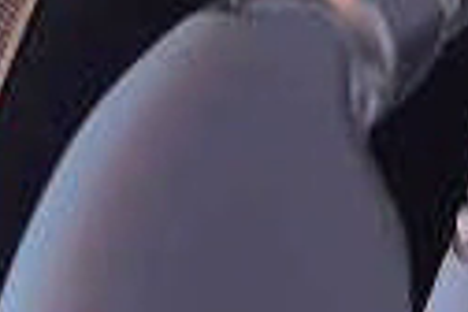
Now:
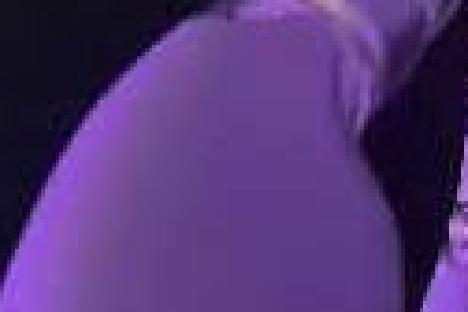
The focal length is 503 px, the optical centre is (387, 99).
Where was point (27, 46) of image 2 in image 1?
out of view
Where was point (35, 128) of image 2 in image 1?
out of view
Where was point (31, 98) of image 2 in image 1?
out of view
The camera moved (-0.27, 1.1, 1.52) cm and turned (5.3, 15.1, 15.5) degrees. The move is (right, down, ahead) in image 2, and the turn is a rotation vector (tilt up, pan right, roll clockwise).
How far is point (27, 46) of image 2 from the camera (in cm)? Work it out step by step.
Same point in image 1: out of view, so can't triangulate
Estimated depth ≈ 92.4 cm
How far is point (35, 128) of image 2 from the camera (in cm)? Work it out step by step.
Same point in image 1: out of view, so can't triangulate
Estimated depth ≈ 84.2 cm
